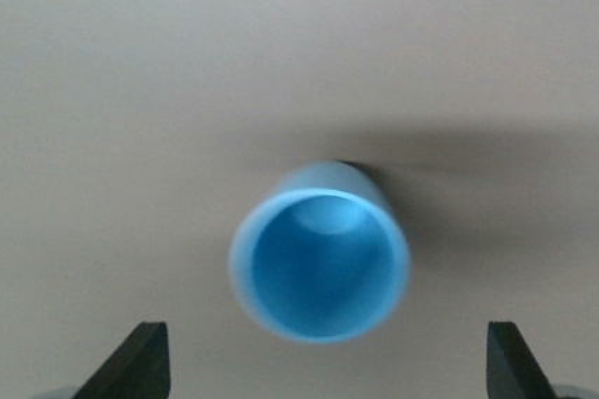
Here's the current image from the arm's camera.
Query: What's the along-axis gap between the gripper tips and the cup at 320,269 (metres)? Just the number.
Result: 0.159
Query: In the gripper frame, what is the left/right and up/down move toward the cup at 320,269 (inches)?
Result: left 0.6 and down 1.5
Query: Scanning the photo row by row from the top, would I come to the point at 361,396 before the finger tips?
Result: no
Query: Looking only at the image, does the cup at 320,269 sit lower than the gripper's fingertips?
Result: no
